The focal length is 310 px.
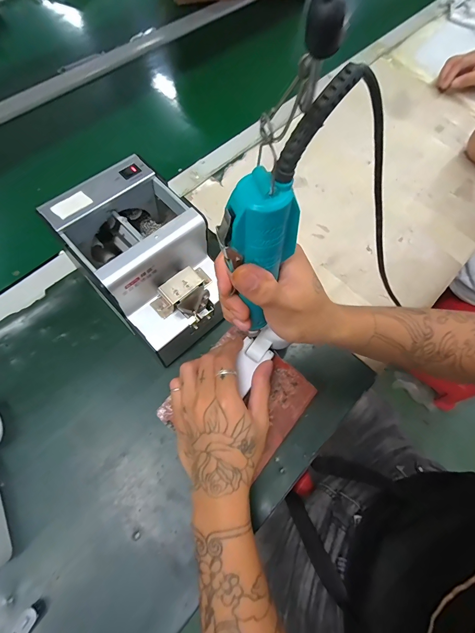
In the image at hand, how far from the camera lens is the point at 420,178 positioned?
1.822 ft

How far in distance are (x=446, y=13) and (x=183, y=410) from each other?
44.81 inches

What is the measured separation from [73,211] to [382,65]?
0.765 meters

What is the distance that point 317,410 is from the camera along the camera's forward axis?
398 mm

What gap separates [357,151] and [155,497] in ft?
2.180

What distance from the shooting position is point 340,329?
0.278 m

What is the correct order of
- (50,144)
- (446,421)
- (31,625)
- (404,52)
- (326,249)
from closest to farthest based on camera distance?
(31,625), (326,249), (50,144), (404,52), (446,421)

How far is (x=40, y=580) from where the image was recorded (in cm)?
31.6

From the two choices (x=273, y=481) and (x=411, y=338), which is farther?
(x=273, y=481)

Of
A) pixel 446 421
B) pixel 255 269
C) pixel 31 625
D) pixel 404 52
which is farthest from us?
pixel 446 421

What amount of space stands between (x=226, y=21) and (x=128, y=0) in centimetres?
33.7

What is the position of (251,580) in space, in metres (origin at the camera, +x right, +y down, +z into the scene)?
(0.012, 0.231, 0.271)

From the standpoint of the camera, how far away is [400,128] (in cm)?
61.2

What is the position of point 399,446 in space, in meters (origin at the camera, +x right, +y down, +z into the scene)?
(0.288, 0.231, 0.550)

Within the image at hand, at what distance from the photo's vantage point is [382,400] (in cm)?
115.8

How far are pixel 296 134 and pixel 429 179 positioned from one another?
1.739 ft

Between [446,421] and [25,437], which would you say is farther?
[446,421]

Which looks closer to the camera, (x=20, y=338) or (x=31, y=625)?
(x=31, y=625)

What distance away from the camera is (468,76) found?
2.074 feet

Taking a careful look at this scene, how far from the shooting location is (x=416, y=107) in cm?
65.6

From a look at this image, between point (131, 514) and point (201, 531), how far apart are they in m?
0.105

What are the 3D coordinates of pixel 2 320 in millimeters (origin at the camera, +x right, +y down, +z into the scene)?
(-306, 5, 405)

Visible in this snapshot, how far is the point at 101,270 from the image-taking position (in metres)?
0.293
